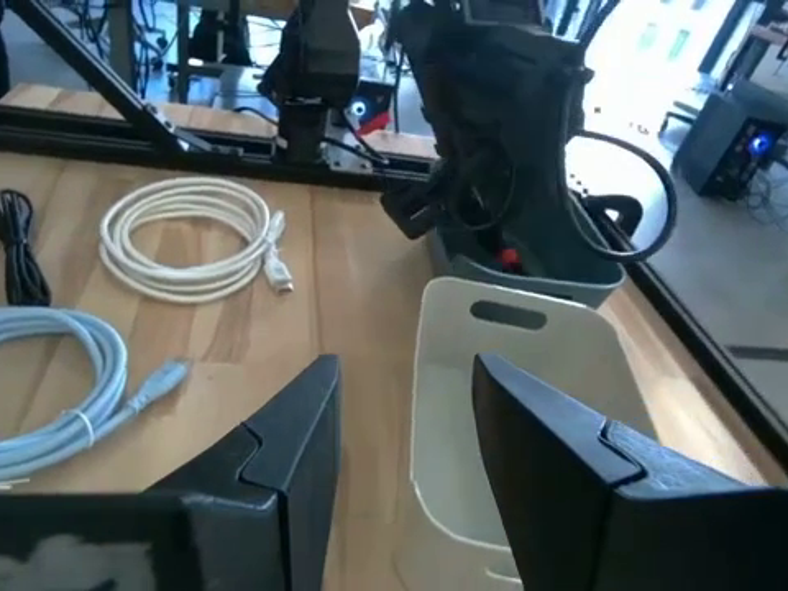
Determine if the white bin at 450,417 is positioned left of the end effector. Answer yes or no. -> no
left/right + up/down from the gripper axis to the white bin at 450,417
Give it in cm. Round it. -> 5 to the right and 16 down
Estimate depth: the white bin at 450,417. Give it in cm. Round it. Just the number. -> 39
